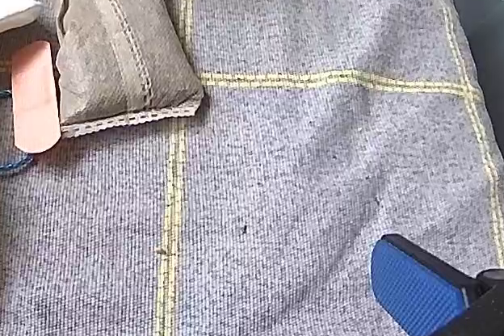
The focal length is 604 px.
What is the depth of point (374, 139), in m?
0.262
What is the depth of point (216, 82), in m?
0.280
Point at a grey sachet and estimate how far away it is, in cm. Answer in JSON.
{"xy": [120, 44], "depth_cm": 26.3}
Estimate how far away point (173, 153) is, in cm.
25.6
